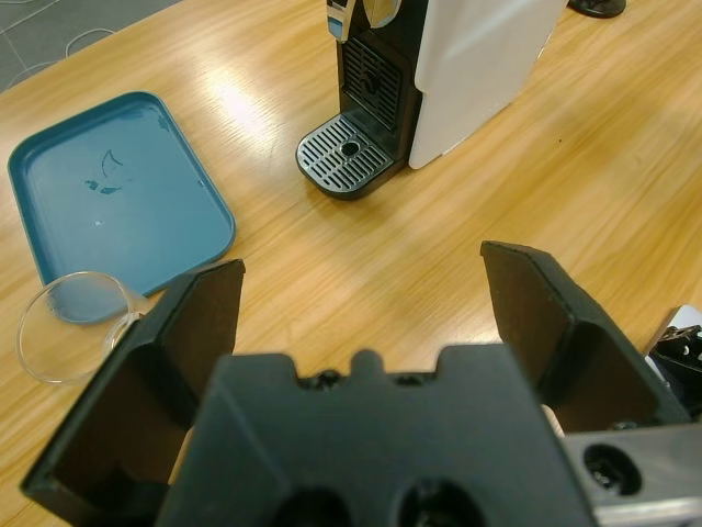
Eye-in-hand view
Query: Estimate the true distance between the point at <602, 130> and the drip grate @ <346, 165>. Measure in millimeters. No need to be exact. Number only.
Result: 315
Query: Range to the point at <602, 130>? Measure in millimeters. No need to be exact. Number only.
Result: 382
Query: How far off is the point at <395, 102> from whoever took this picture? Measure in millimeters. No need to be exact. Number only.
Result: 266
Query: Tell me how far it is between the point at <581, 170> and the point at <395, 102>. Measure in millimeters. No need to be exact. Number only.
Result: 238
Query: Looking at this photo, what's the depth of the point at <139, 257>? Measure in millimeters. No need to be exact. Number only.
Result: 304
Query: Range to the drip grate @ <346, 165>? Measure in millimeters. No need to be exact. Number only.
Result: 321
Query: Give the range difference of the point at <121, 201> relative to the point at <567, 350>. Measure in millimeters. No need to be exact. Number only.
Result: 246
